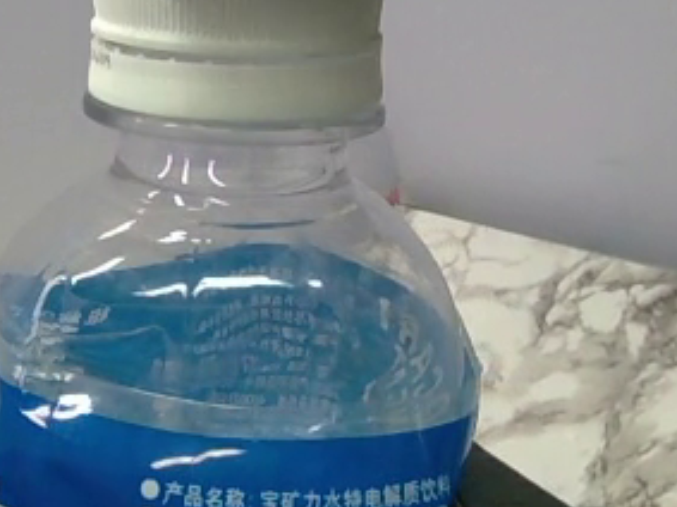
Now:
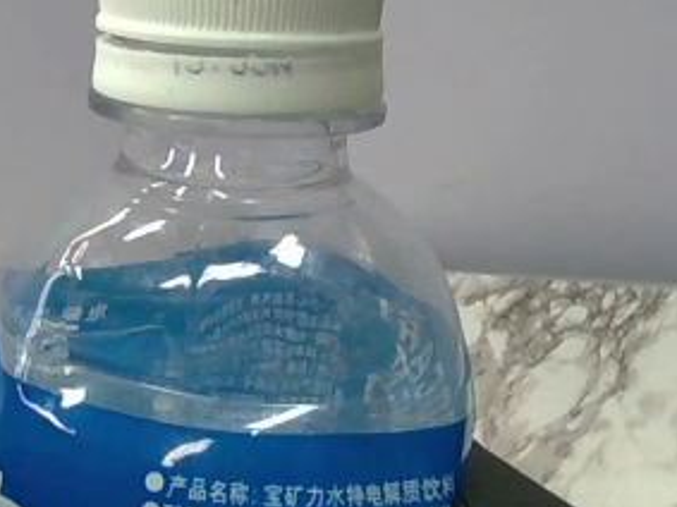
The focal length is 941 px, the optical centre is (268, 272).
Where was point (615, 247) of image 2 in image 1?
out of view
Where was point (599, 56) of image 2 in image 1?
out of view
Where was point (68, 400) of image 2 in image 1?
moved
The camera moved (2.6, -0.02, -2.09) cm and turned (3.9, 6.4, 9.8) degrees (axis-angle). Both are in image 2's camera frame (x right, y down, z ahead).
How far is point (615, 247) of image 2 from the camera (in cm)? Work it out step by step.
Match in image 1: out of view, so can't triangulate
Depth by eye ≈ 87.4 cm
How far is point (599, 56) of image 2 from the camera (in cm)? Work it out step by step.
Match in image 1: out of view, so can't triangulate
Depth by eye ≈ 76.5 cm
